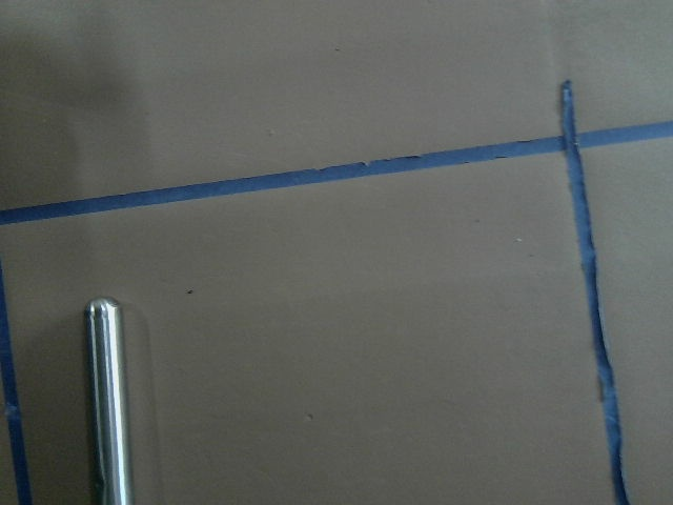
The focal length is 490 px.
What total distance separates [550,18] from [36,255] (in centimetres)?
38.0

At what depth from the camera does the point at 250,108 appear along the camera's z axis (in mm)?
329

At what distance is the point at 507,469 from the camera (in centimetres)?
31.8

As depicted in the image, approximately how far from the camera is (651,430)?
0.313m

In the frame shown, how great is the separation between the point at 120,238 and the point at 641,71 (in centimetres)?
36.2

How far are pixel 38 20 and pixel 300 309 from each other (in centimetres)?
27.1

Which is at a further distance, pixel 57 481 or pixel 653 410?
pixel 57 481

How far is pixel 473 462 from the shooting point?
12.55 inches

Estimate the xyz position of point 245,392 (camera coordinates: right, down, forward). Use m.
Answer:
(-0.061, 0.092, 0.329)

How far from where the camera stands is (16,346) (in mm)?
338

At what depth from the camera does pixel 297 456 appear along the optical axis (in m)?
0.326

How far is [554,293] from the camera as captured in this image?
31.7 centimetres

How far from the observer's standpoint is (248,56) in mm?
329

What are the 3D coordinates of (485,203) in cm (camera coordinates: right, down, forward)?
(9.7, -3.4, 32.0)

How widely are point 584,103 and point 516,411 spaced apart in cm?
20.5

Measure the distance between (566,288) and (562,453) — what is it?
4.21 inches

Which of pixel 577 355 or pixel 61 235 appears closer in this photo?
pixel 577 355

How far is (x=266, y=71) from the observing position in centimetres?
32.8

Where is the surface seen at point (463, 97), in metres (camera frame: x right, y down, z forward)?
(0.083, -0.104, 0.321)

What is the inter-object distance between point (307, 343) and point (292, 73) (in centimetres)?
18.1

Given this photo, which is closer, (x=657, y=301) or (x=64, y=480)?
(x=657, y=301)
